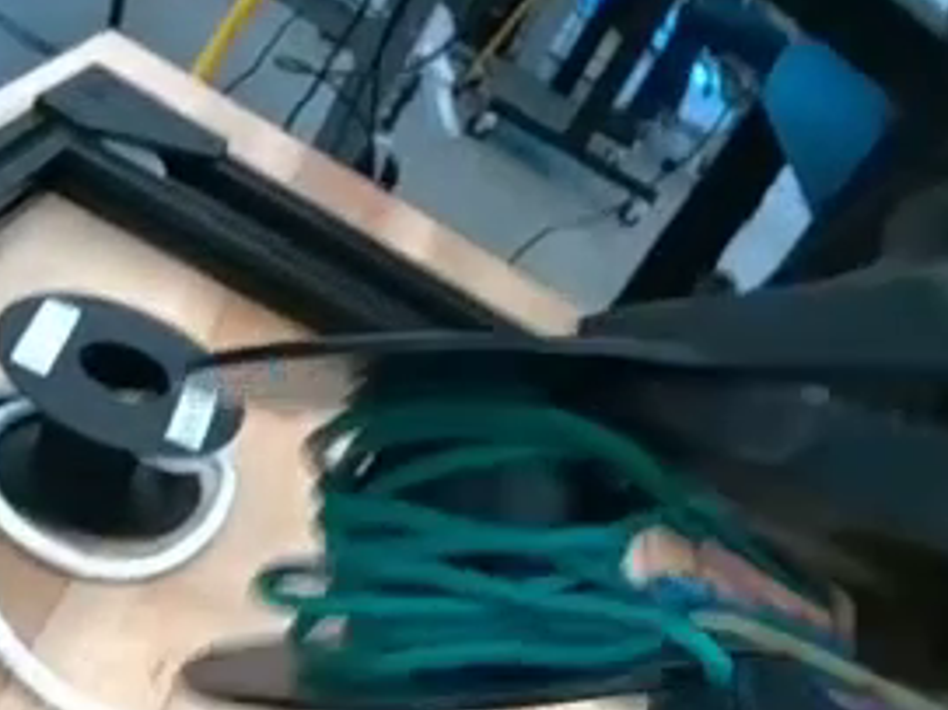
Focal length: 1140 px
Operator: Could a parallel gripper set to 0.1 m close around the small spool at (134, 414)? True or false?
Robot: true
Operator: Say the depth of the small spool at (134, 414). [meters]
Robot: Approximately 0.297 m.
